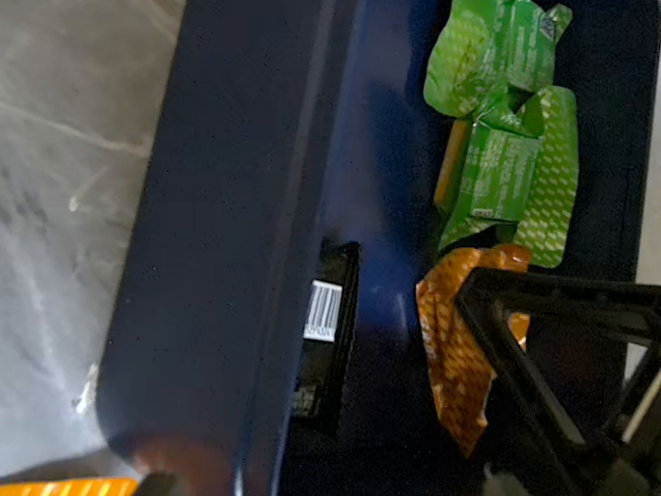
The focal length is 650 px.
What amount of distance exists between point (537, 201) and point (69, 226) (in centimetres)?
19.2

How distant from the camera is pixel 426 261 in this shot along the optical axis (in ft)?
0.828

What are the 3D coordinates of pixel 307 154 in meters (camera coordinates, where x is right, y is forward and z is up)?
(-0.004, 0.123, 0.018)

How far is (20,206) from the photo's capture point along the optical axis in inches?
5.48

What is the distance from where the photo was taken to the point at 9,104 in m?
0.133

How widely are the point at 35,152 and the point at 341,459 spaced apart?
0.130 meters

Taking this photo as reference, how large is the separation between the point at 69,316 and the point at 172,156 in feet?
0.136

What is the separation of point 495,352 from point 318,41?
129mm

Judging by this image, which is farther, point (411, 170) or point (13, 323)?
point (411, 170)

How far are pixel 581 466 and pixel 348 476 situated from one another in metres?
0.065

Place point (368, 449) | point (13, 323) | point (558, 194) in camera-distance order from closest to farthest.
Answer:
point (13, 323) < point (368, 449) < point (558, 194)

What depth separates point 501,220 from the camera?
260 mm

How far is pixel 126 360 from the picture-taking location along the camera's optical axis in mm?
153

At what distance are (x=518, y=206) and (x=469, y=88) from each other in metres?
0.052

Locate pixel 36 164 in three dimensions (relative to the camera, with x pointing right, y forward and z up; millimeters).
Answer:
(-65, 140, 18)

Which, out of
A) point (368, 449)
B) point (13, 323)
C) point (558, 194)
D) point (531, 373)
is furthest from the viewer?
point (558, 194)

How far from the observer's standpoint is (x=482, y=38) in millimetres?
243

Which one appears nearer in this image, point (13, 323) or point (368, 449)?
point (13, 323)

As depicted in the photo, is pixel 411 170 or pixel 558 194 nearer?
pixel 411 170

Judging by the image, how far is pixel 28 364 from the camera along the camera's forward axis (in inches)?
5.76

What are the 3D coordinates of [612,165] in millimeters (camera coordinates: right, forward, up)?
(119, 275, 35)

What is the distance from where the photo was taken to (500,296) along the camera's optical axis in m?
0.223

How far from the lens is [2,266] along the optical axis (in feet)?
0.455
